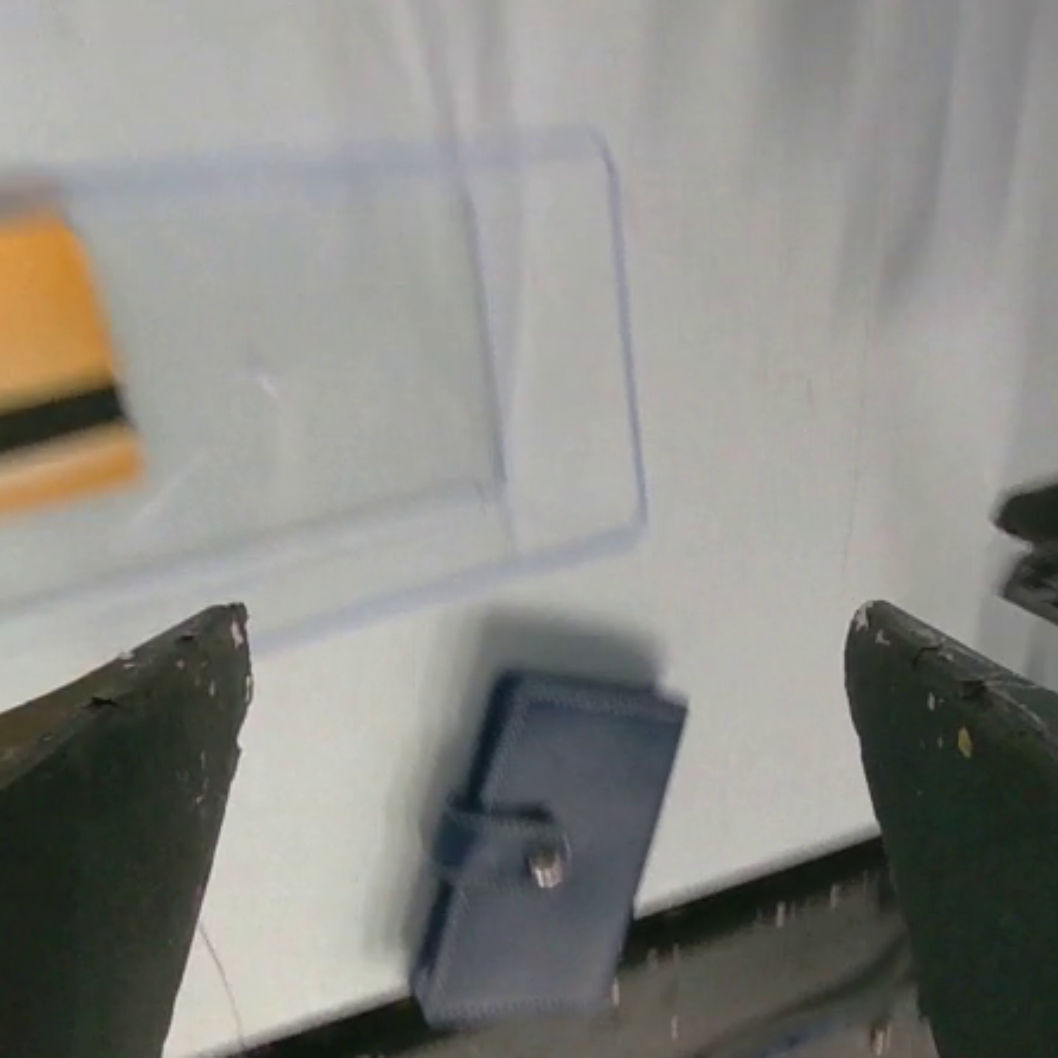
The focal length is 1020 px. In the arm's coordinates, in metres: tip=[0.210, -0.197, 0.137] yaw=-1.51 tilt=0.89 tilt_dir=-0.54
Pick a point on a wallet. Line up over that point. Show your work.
Wallet: at (544, 833)
Where the gripper would land: (251, 506)
Offset right in the picture ~ 0.078 m
Offset up in the picture ~ -0.106 m
Picture right, in the arm's axes = (cos(yaw), sin(yaw)) = (cos(-1.51), sin(-1.51)) = (0.061, -0.998)
Picture up, in the arm's axes = (-sin(yaw), cos(yaw)) = (0.998, 0.061)
Move = offset right * picture right + offset up * picture up = 0.078 * (0.061, -0.998) + (-0.106) * (0.998, 0.061) = (-0.101, -0.084) m
New position = tip + move = (0.210, -0.197) + (-0.101, -0.084) = (0.109, -0.281) m
Distance to move = sqrt((-0.101)**2 + (-0.084)**2) = 0.131 m
Lined up before moving (within 0.02 m)? 0.131 >= 0.02, so no
